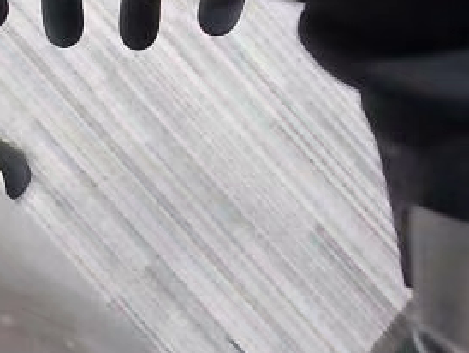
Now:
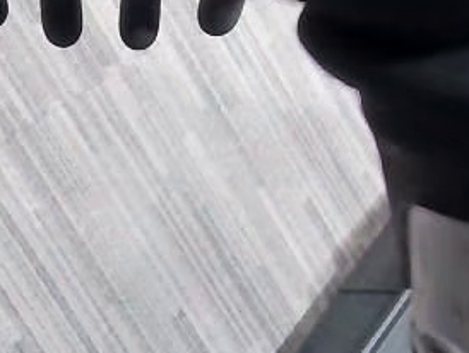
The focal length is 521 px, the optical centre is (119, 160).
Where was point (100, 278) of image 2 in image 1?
[223, 200]
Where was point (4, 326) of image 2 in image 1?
[133, 252]
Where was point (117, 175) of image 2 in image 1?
[227, 94]
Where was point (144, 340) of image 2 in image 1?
[279, 256]
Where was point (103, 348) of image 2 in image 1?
[236, 268]
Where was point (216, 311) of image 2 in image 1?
[359, 221]
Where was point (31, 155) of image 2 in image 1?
[135, 88]
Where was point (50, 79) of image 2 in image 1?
hidden
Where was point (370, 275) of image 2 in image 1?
out of view
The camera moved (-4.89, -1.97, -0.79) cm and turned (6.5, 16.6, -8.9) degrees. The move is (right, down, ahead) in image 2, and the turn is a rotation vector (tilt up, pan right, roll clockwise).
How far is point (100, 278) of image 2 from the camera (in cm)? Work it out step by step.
Same point in image 1: (223, 200)
Lens distortion: small
Corrected for the turn = (223, 200) rotated by (-6.5, -16.6, 8.9) degrees = (59, 263)
Shift in x = 59 - 100 = -41 px
Pixels from centre = 59 - 119 = -60 px
Depth = (focal length · move right - pixels from centre · move ahead) / shift = (521 · (-4.89) - (-60) · (-0.79)) / (-41) = (-2547.69 - 47.4) / (-41) = -2595.09 / (-41) = 63.3 cm
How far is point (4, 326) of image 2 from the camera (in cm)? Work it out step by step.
Same point in image 1: (133, 252)
Lens distortion: small
Corrected for the turn = (133, 252) rotated by (-6.5, -16.6, 8.9) degrees = (-43, 309)
Shift in x = -43 - 4 = -47 px
Pixels from centre = -43 - 119 = -162 px
Depth = (focal length · move right - pixels from centre · move ahead) / shift = (521 · (-4.89) - (-162) · (-0.79)) / (-47) = (-2547.69 - 127.98) / (-47) = -2675.67 / (-47) = 56.9 cm
